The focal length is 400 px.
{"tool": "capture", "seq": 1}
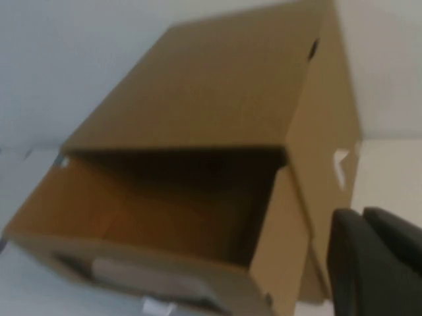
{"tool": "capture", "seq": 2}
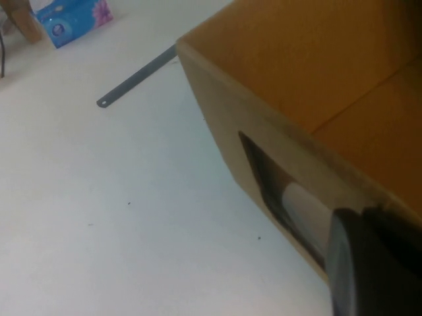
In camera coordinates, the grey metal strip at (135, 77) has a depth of 0.680 m.
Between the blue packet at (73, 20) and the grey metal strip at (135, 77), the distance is 0.225 m.
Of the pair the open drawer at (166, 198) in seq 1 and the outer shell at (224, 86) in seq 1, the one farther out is the open drawer.
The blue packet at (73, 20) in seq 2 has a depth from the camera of 0.791 m.
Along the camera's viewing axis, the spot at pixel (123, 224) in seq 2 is 0.476 m out.
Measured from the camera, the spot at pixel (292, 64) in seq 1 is 0.459 m away.
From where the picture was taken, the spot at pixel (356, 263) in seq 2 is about 0.078 m away.
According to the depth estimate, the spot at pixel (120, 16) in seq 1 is 0.694 m from the camera.
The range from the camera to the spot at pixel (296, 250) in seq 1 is 0.400 m.
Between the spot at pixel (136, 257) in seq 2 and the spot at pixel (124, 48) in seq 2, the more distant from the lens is the spot at pixel (124, 48) in seq 2.
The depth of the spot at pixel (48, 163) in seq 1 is 1.050 m.
